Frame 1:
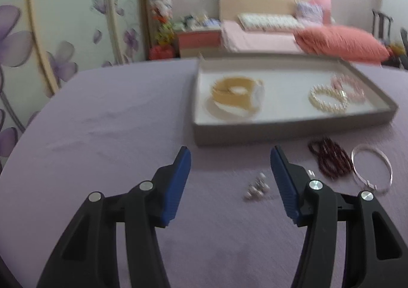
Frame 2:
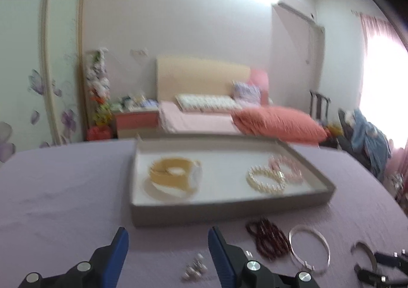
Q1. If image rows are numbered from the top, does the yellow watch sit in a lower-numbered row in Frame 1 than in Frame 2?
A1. Yes.

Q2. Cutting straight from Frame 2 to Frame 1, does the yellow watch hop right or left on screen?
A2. Right.

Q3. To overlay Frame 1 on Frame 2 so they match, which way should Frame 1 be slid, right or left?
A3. Left.

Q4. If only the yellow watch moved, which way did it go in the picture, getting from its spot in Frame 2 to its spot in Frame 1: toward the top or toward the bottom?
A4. Toward the top.

